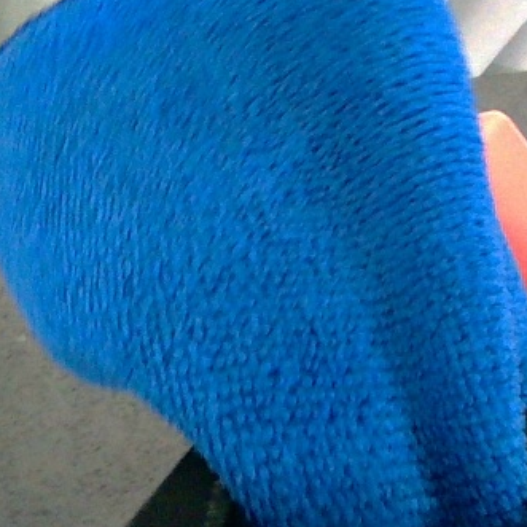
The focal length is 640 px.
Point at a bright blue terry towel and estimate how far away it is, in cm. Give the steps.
Pixel: (244, 233)
Endpoints: (47, 348), (498, 229)
Apparent size = sqrt((498 - 47)^2 + (348 - 229)^2) = 466 px
Real size: about 6.7 cm
Distance = focal length * real size / apparent size = 640 * 6.7 / 466 = 9.2 cm
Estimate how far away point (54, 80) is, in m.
0.11
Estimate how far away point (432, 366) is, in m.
0.08
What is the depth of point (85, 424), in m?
0.42
